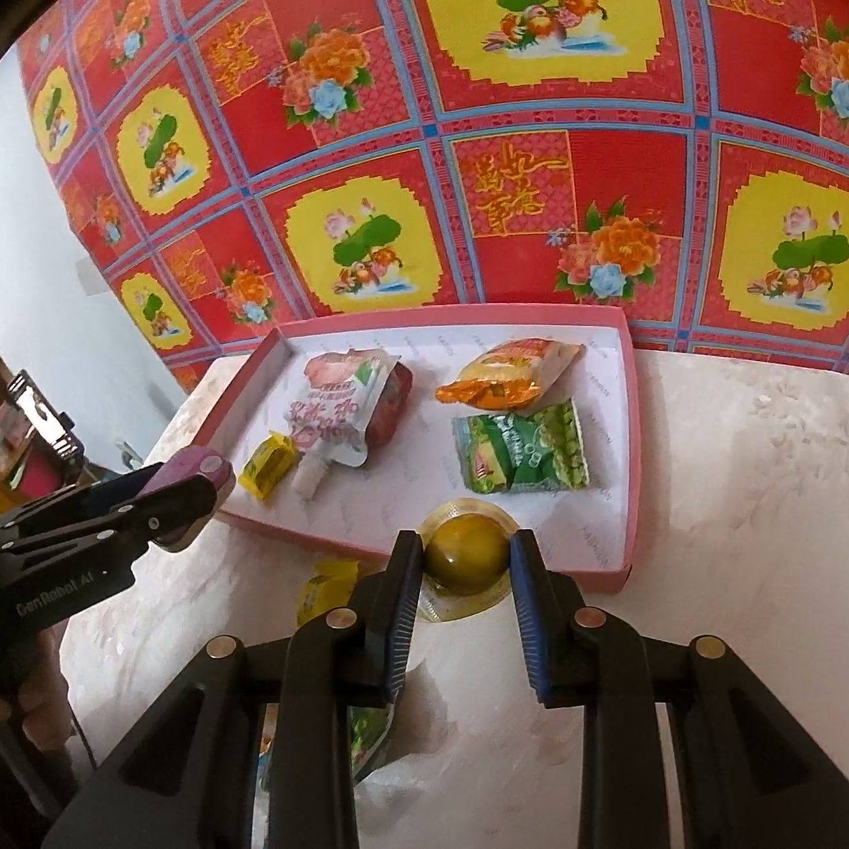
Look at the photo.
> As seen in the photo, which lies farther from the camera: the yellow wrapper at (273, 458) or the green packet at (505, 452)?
the yellow wrapper
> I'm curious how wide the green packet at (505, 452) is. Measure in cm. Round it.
4 centimetres
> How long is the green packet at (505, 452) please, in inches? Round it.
2 inches
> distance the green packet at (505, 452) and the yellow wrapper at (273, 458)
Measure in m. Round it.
0.15 metres
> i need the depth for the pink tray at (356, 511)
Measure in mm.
214 millimetres
